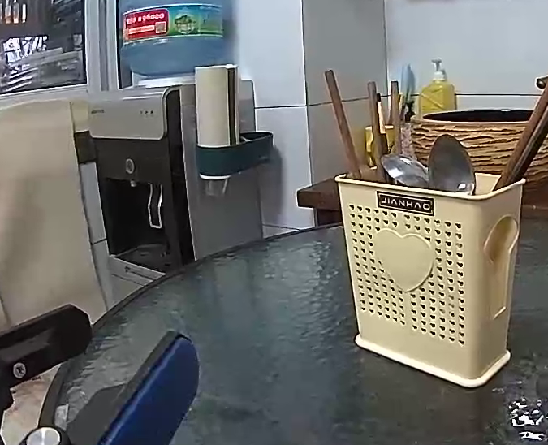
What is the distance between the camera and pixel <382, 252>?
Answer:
Roughly 38.6 cm.
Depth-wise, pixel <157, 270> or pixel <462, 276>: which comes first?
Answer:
pixel <462, 276>
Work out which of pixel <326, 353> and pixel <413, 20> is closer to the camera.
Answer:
Pixel <326, 353> is in front.
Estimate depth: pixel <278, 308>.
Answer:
54.4 cm, roughly.
